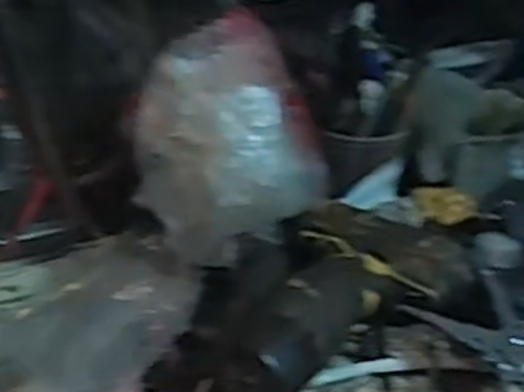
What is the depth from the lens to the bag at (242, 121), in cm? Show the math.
Opposite edges: (167, 47), (266, 231)
True span across the line of sight ≈ 12.9 cm
Span in the image = √((266 − 167)² + (231 − 47)²) = 209 px
Focal length ≈ 860 px
Depth = focal length × true span ÷ span in the image = 860 × 12.9 ÷ 209 = 53.1 cm
